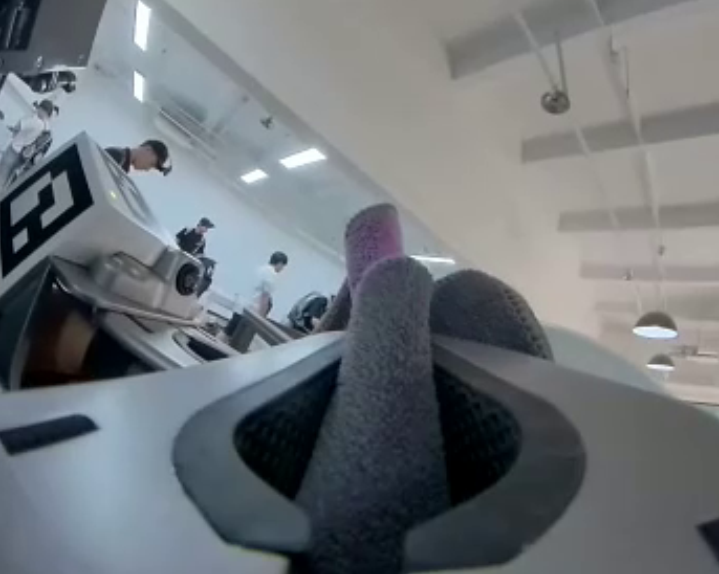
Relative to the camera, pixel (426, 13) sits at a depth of 2.0 metres.
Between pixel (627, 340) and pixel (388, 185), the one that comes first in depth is pixel (388, 185).
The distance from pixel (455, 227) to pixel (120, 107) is 6.5 metres.
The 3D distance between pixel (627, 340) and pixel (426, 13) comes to 6.8 metres.
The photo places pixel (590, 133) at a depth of 2.6 metres.
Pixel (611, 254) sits 4.4 metres from the camera.
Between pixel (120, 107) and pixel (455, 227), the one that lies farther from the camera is pixel (120, 107).
